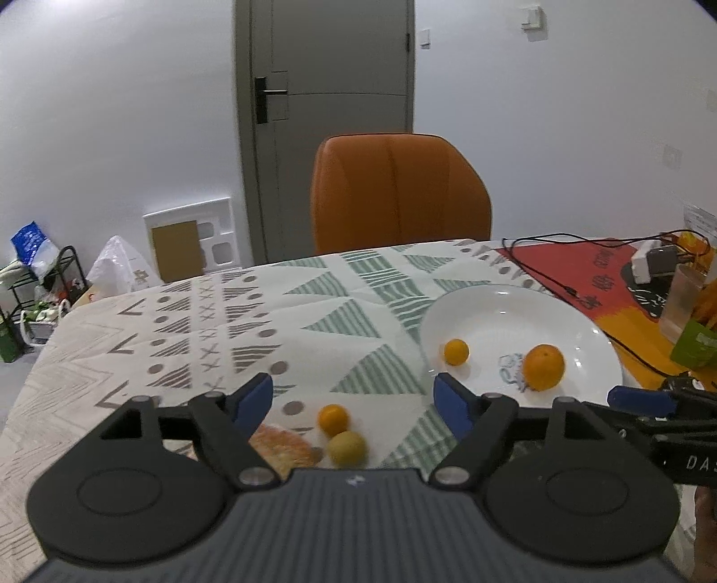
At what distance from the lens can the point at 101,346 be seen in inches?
12.39

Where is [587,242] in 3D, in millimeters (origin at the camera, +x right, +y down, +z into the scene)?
(511, -127, 595)

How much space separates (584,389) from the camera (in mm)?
251

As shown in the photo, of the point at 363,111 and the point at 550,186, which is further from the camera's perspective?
the point at 363,111

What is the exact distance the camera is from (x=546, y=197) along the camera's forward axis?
2.963 feet

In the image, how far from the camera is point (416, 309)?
37.4 centimetres

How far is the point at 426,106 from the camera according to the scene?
4.627 feet

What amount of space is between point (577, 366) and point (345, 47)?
1.635 meters

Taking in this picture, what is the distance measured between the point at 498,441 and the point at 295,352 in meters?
0.256

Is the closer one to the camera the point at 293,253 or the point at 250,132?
the point at 250,132

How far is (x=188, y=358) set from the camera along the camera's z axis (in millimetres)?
303

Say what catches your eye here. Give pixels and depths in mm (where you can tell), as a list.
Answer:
- orange chair (399, 193): 773 mm
- grey door (332, 90): 1366 mm
- cup (681, 305)
- small orange (456, 351): 286 mm
- yellowish fruit (346, 449): 211 mm
- white plate (493, 310): 342 mm

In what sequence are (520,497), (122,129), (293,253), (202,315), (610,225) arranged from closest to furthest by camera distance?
(520,497), (202,315), (610,225), (122,129), (293,253)

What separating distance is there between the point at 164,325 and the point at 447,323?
0.320 meters

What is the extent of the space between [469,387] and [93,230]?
1.818 m

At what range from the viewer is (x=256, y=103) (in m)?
1.297

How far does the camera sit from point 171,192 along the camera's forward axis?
4.510ft

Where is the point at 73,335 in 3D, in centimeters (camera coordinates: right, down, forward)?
(-37.8, 4.8, 32.8)
